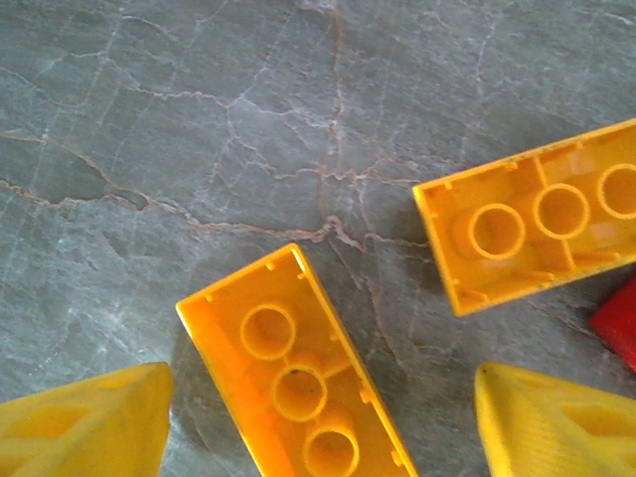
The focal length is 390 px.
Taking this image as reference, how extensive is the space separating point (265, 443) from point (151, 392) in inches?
1.23

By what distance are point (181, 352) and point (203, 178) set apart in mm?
51

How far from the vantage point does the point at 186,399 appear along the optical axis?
0.365 feet

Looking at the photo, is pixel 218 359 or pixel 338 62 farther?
pixel 338 62

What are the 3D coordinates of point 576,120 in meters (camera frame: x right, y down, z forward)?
(0.075, -0.034, 0.113)

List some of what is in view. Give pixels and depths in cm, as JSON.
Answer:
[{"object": "upturned yellow brick", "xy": [298, 383], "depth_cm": 9.8}]

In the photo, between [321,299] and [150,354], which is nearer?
[321,299]

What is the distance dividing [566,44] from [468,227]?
0.071 metres

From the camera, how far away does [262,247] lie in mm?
113

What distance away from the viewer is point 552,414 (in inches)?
2.59

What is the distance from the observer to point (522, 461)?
0.235 ft

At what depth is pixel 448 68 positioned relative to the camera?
0.374ft

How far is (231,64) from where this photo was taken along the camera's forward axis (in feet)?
0.377

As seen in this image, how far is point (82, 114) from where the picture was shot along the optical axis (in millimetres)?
115

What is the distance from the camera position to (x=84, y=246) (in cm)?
11.3

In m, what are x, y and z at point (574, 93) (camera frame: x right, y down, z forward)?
(0.074, -0.042, 0.113)

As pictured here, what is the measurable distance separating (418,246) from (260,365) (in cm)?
5.4
